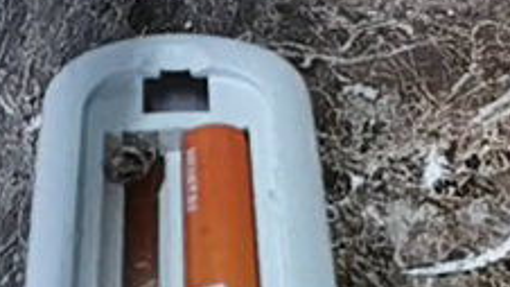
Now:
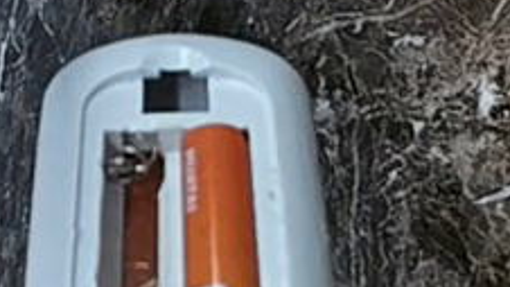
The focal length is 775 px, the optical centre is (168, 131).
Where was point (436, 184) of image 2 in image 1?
[367, 244]
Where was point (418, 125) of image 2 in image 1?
[357, 180]
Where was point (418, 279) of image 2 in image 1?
out of view
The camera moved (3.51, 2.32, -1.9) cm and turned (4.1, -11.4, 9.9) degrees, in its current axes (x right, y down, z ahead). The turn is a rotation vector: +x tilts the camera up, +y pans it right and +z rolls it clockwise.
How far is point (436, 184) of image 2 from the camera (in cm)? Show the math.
Match in image 1: (367, 244)
Lens distortion: too large to triangulate
Depth ≈ 27.2 cm
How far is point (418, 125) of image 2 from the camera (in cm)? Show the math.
Match in image 1: (357, 180)
Lens distortion: too large to triangulate
Depth ≈ 28.6 cm
